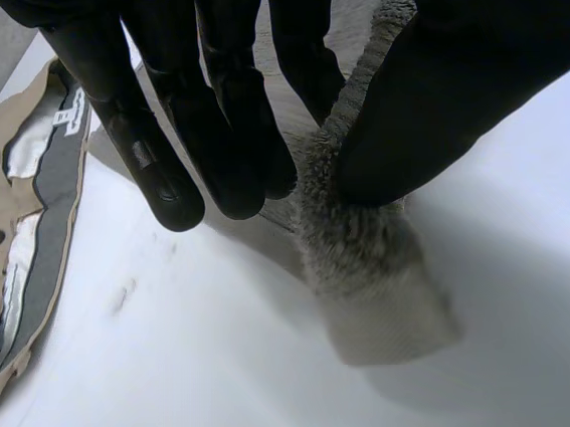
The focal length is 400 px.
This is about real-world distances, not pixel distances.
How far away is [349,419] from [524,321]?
8.0 centimetres

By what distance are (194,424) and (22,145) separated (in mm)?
324

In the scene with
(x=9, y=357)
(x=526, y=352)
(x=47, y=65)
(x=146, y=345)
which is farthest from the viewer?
(x=47, y=65)

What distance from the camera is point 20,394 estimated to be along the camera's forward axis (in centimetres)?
27.4

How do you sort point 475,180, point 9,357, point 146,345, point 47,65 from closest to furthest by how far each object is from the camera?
point 475,180 → point 146,345 → point 9,357 → point 47,65

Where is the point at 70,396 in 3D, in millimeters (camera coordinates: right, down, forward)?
(-138, 118, 249)

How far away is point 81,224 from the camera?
0.323 metres

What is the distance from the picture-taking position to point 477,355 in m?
0.150

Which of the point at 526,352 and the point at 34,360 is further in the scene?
the point at 34,360

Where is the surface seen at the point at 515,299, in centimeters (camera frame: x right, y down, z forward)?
(8.9, 3.3, 15.1)

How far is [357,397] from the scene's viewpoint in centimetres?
16.4

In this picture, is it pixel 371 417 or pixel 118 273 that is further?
pixel 118 273

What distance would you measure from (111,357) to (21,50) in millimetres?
625

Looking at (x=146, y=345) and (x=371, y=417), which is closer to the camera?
(x=371, y=417)

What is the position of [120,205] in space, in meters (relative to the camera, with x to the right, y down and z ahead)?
(-0.128, -0.006, 0.305)

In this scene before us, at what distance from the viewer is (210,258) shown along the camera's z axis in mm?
238

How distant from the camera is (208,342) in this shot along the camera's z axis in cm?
21.4

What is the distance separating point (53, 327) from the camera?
0.945ft

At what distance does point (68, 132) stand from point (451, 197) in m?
0.362

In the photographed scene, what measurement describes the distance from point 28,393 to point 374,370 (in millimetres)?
248

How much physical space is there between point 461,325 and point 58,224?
12.58 inches

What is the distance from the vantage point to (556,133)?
165mm

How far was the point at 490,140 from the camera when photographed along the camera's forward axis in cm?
18.0
